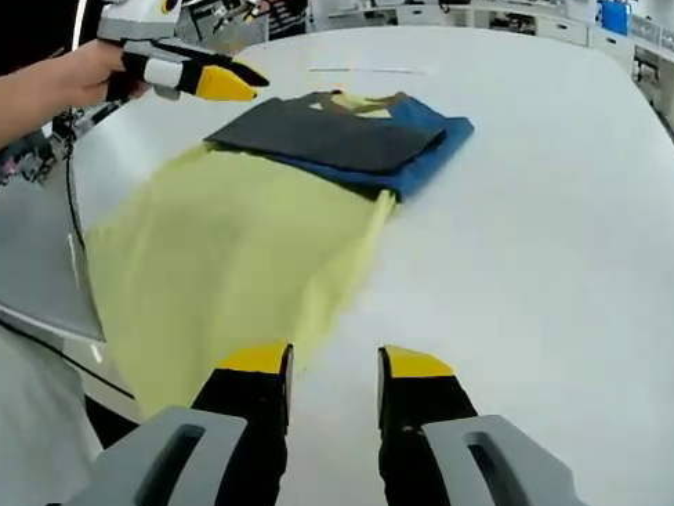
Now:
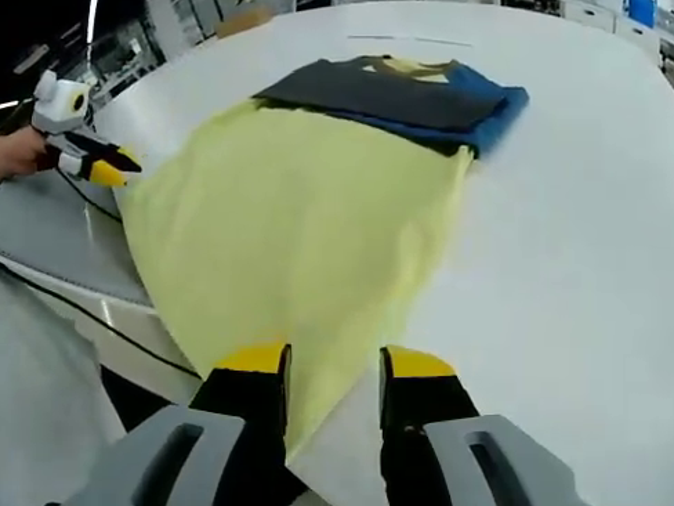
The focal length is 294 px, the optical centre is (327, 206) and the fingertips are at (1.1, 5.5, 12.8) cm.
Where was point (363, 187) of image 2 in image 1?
[285, 235]
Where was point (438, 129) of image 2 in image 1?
[365, 172]
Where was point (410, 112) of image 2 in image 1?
[341, 155]
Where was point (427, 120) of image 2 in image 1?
[355, 163]
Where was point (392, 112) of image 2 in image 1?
[325, 155]
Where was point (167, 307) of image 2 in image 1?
[117, 343]
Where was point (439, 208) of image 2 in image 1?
[350, 257]
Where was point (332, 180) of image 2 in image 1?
[258, 228]
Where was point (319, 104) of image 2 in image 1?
[260, 148]
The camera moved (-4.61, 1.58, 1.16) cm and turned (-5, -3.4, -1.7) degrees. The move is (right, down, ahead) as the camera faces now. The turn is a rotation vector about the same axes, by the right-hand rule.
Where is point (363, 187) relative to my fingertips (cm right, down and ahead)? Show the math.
Same point in image 1: (285, 235)
Lens distortion: small
Without the rotation = (285, 235) rotated by (5, 3.4, 1.7) degrees = (302, 208)
Disparity in x = 302 − 363 = -61 px
Pixels from centre = 302 − 327 = -25 px
Depth = (focal length × move right − pixels from centre × move ahead) ÷ disparity = (294 × (-4.61) − (-25) × 1.16) ÷ (-61) = (-1355.34 − (-29)) ÷ (-61) = -1326.34 ÷ (-61) = 21.7 cm
Right of the camera = (x − centre x) × depth ÷ focal length = (363 − 327) × 21.7 ÷ 294 = 2.7 cm
Down from the camera = (y − centre y) × depth ÷ focal length = (187 − 206) × 21.7 ÷ 294 = -1.4 cm
From the fingertips = (right, down, depth) − fingertips = (2.7, -1.4, 21.7) − (1.1, 5.5, 12.8) = (1.6, -6.9, 8.9) cm
Between the fingers? no
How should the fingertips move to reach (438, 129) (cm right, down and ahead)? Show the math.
Same point in image 1: (365, 172)
Lens distortion: too large to triangulate
Depth ≈ 23.6 cm
Right of the camera ≈ 9.6 cm
Down from the camera ≈ -6.7 cm
From the fingertips = (right, down, depth) − fingertips = (9.6, -6.7, 23.6) − (1.1, 5.5, 12.8) = (8.5, -12.2, 10.8) cm
Between the fingers? no
